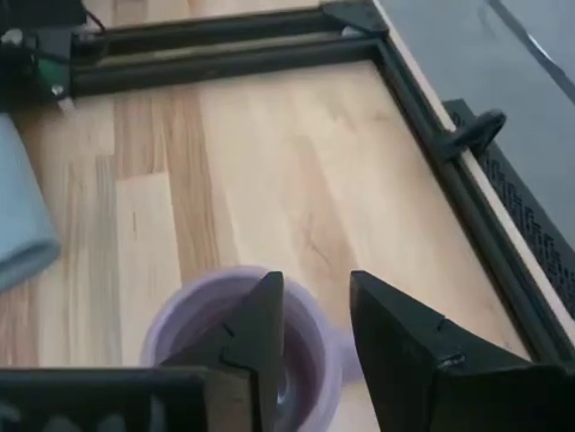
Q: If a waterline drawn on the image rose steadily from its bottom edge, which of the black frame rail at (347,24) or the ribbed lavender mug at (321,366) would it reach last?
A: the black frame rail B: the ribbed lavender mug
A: A
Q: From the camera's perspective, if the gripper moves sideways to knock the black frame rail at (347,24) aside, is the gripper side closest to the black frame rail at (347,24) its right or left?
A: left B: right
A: B
